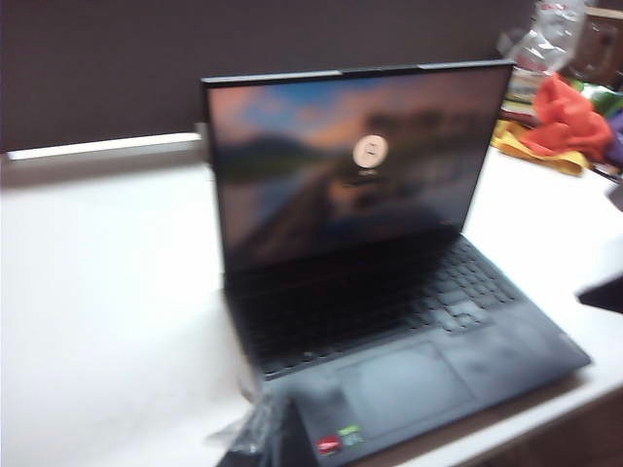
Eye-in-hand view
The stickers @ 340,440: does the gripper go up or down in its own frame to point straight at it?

To aim directly at the stickers @ 340,440, the end effector must shift, in its own frame, down.

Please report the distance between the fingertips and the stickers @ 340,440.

Straight-line range from the fingertips to the stickers @ 340,440: 33.4 cm.

